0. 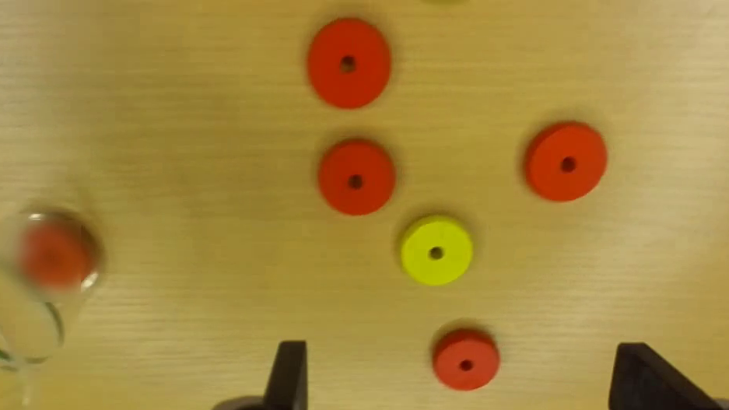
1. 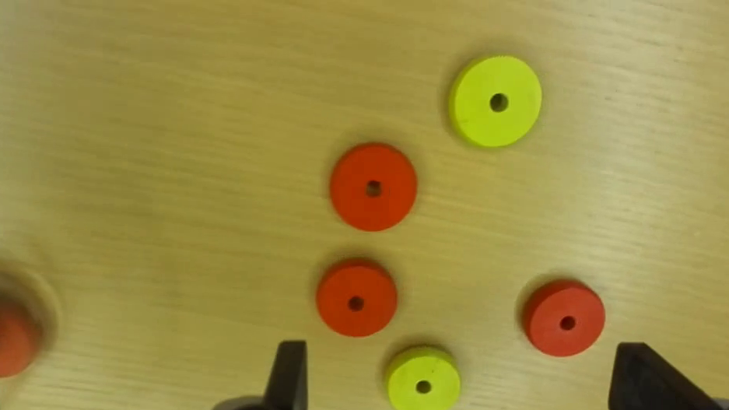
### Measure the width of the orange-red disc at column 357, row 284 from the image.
3.7 cm

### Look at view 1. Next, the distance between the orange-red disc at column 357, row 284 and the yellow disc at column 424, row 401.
7.0 cm

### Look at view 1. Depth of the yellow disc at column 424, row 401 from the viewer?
28.1 cm

